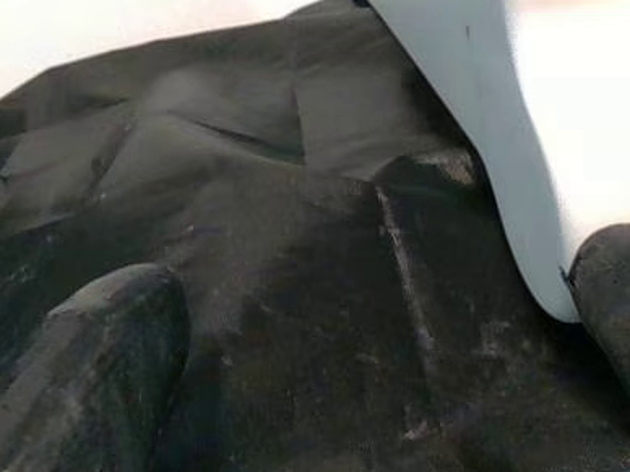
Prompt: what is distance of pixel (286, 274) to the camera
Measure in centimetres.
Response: 16.0 centimetres

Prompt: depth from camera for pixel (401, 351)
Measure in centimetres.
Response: 13.2 centimetres

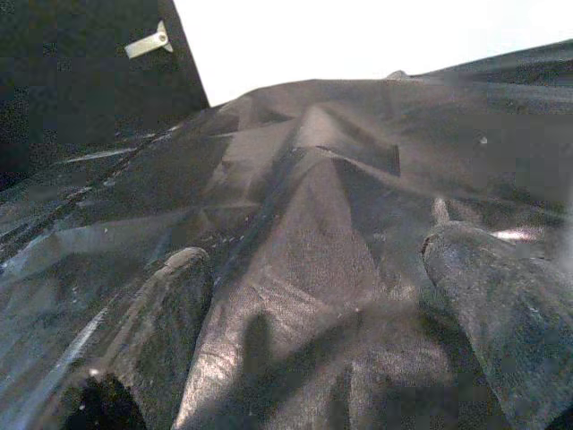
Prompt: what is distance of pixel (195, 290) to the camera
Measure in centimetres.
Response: 9.0 centimetres

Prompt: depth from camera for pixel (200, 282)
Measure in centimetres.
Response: 9.5 centimetres

